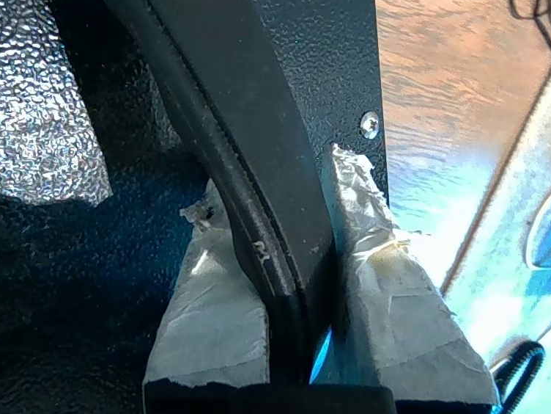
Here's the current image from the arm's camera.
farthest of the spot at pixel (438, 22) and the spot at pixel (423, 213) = the spot at pixel (423, 213)
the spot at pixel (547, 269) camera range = 36.9 inches
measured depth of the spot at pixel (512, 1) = 22.8 inches
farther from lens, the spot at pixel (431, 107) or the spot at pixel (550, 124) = the spot at pixel (550, 124)
